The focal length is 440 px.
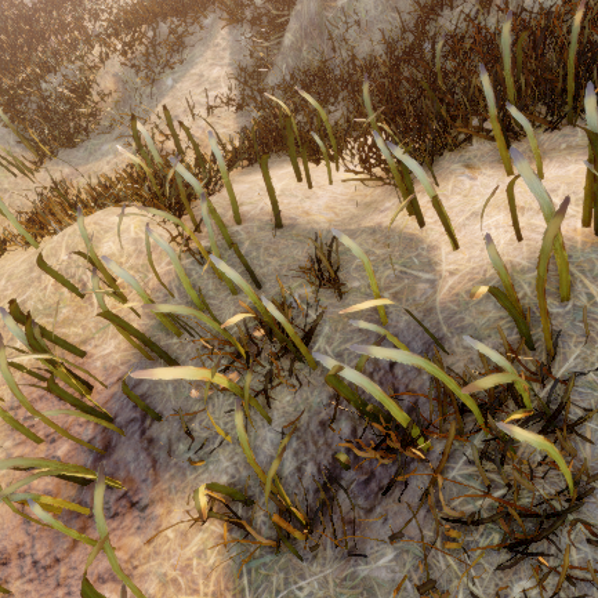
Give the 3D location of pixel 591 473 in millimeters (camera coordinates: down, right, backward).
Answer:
(801, 1353, -1935)

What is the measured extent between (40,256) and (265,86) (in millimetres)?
5439

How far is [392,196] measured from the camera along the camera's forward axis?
4507 millimetres

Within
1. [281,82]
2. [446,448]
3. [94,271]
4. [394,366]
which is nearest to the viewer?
[446,448]

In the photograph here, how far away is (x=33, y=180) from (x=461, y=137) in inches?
315

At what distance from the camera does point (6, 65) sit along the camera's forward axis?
1104cm

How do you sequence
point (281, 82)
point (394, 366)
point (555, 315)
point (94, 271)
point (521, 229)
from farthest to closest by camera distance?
point (281, 82), point (94, 271), point (521, 229), point (394, 366), point (555, 315)

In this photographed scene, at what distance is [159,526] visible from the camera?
285 centimetres

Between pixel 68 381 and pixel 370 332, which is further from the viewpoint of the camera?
pixel 68 381

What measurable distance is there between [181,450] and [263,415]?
28.0 inches

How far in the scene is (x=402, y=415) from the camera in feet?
7.53

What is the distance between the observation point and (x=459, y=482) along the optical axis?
2126mm

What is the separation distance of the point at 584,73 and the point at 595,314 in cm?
277

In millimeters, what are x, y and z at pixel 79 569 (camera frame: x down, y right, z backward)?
(1690, -1352, -2903)

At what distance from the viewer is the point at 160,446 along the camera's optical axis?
10.5ft

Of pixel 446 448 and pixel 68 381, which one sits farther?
pixel 68 381

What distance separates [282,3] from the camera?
786cm

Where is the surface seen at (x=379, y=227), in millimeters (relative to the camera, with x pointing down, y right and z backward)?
(-678, 774, -4114)

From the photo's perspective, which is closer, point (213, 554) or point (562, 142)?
point (213, 554)

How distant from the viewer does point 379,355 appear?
1.97 m

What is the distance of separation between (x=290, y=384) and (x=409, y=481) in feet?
3.35

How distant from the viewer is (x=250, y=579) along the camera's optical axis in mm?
2439

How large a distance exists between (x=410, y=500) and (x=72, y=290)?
12.2ft
